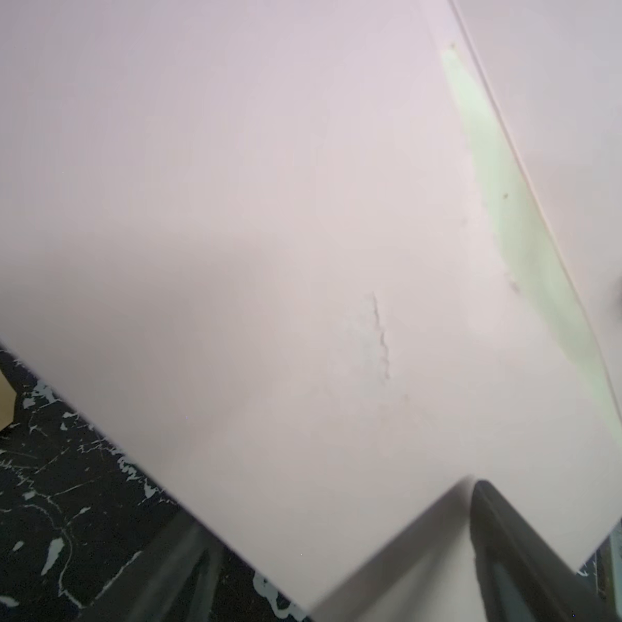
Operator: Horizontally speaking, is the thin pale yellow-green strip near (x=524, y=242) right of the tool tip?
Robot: Yes
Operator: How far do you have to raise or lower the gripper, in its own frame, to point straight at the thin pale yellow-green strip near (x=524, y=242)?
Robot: Up 6.3 cm
